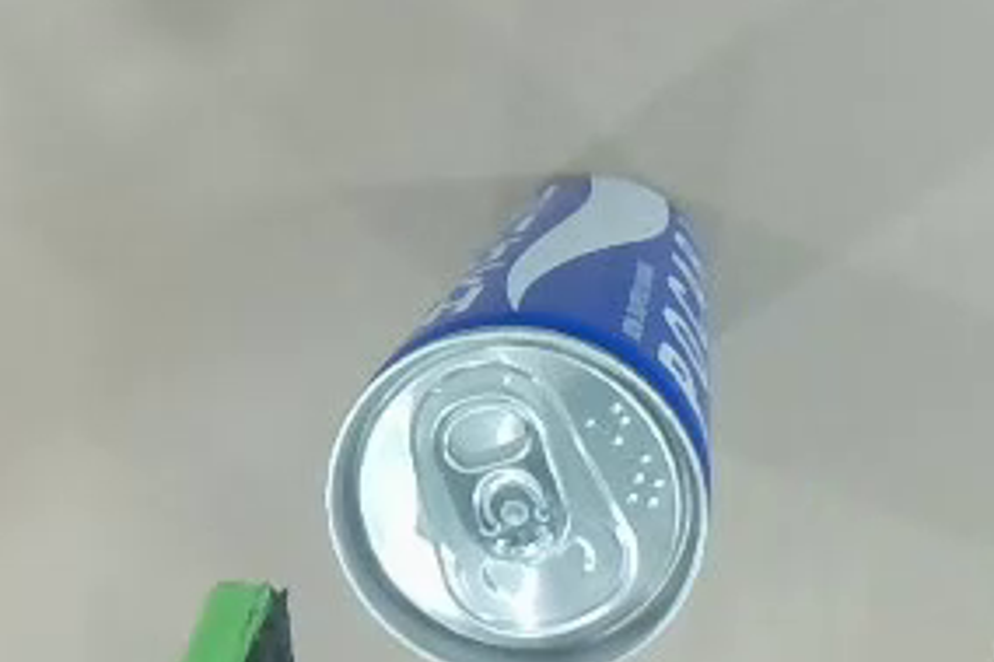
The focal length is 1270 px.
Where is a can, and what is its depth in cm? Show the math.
Pixel: (523, 467)
Opposite edges: (341, 429), (705, 429)
Span in the image = 705 − 341 = 364 px
True span ≈ 4.9 cm
Distance from the camera = focal length × true span / span in the image = 1270 × 4.9 / 364 = 17.1 cm
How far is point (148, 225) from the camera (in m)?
0.30
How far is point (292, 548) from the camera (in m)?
0.31
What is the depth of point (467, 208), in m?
0.29
